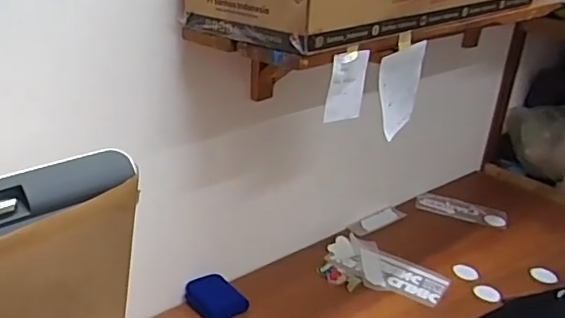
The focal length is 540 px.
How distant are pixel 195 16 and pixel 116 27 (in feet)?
0.575

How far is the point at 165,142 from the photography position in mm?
1084

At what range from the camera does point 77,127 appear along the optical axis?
3.421 ft

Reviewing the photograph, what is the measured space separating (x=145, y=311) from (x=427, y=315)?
2.058 feet

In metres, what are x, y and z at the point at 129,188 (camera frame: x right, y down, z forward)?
(-0.191, 0.036, 0.651)

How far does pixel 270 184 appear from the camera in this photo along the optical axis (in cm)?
129.3

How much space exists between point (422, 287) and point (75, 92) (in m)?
0.924

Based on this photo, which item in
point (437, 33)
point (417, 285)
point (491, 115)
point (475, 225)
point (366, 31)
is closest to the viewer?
point (366, 31)

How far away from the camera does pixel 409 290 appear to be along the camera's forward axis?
4.468 ft

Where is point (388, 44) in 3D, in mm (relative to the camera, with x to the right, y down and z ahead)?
(156, -178, 884)

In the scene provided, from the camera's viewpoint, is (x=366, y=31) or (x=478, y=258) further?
(x=478, y=258)

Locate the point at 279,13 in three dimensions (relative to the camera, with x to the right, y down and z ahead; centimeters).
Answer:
(-0.8, -20.3, 76.5)

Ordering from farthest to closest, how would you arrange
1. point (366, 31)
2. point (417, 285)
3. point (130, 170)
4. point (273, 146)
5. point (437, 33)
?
1. point (417, 285)
2. point (273, 146)
3. point (437, 33)
4. point (366, 31)
5. point (130, 170)

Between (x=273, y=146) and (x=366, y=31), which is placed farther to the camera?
(x=273, y=146)

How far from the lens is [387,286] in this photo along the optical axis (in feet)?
4.467

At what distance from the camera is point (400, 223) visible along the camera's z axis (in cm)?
160.3

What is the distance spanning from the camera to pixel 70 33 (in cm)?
96.9

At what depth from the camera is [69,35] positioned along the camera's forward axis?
97.0cm

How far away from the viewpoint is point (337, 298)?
1309 millimetres

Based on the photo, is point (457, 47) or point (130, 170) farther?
point (457, 47)

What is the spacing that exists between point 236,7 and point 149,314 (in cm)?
73.1

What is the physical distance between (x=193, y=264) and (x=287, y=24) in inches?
26.51

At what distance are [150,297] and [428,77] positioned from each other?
1082 millimetres
